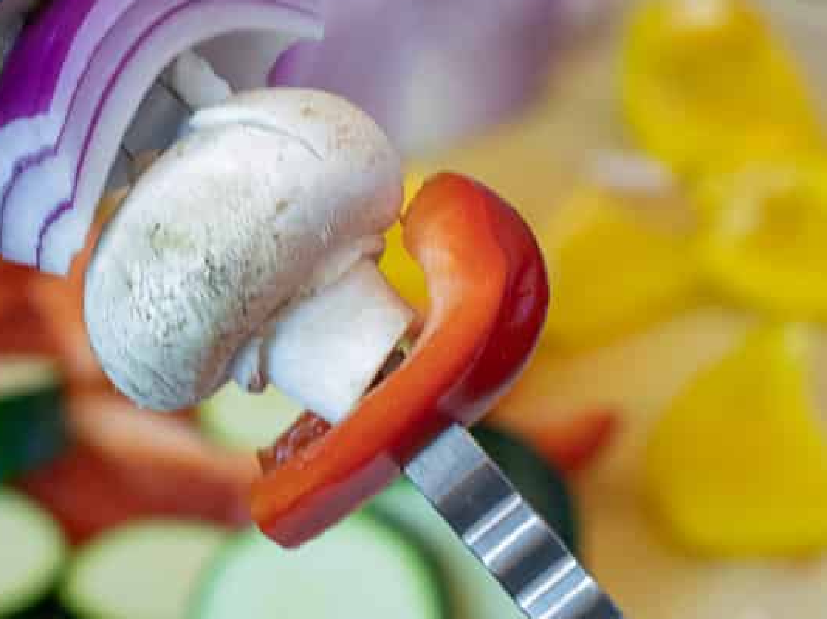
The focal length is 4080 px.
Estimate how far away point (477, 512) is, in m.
0.487
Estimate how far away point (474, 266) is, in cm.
48.9
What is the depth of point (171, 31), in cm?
49.7
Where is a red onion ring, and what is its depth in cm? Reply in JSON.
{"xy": [115, 82], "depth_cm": 49.3}
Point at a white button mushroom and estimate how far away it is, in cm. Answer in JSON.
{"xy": [251, 257], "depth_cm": 48.5}
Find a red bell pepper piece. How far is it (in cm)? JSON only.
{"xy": [429, 373], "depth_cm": 48.3}
